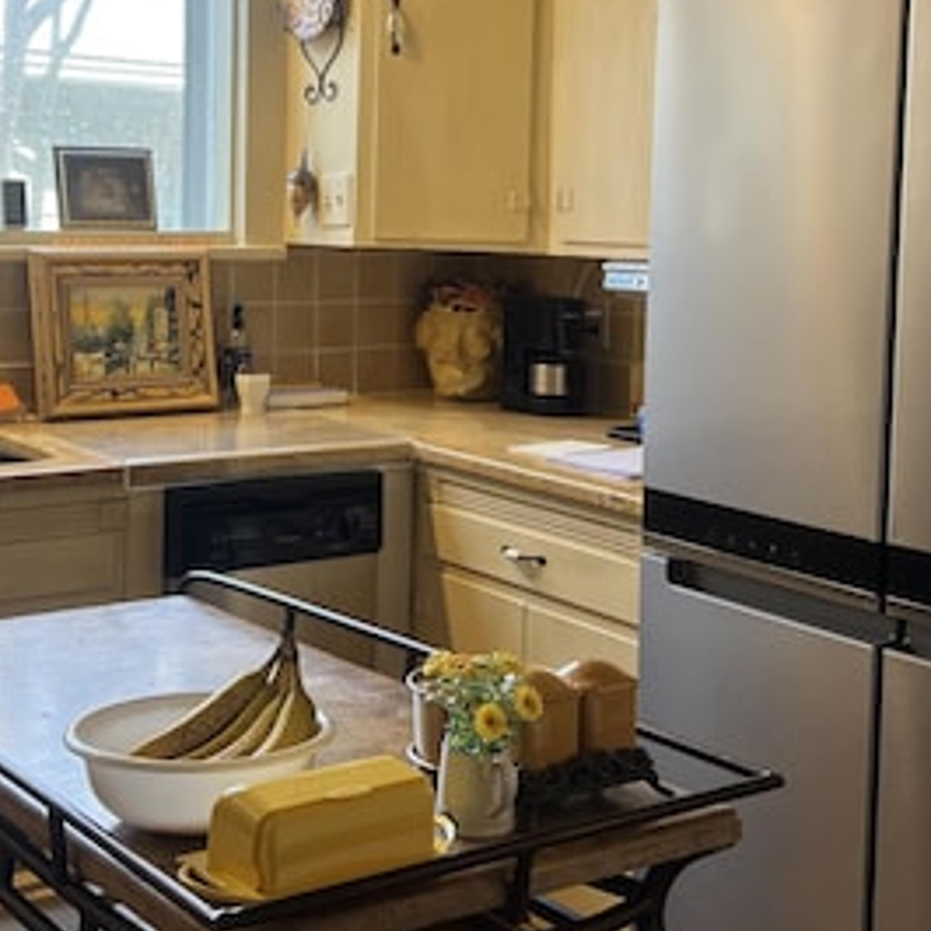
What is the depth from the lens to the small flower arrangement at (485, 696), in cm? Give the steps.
Opposite edges: (421, 696), (540, 697)
True span across the view ≈ 9.7 cm
Apparent span = sqrt((540 - 421)^2 + (697 - 696)^2) = 119 px
Focal length ≈ 1700 px
Depth = focal length * true span / apparent span = 1700 * 9.7 / 119 = 138.6 cm
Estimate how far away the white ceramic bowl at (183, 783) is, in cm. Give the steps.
Opposite edges: (64, 736), (333, 734)
True span across the view ≈ 21.7 cm
Apparent span = sqrt((333 - 64)^2 + (736 - 734)^2) = 269 px
Depth = focal length * true span / apparent span = 1700 * 21.7 / 269 = 137.1 cm
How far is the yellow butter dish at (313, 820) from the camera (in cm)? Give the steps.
Opposite edges: (188, 866), (435, 805)
True span across the view ≈ 18.6 cm
Apparent span = sqrt((435 - 188)^2 + (866 - 805)^2) = 254 px
Depth = focal length * true span / apparent span = 1700 * 18.6 / 254 = 124.5 cm
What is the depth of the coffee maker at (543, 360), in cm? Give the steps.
Opposite edges: (548, 294), (548, 415)
True span across the view ≈ 27.0 cm
Apparent span = 415 - 294 = 121 px
Depth = focal length * true span / apparent span = 1700 * 27.0 / 121 = 379.3 cm
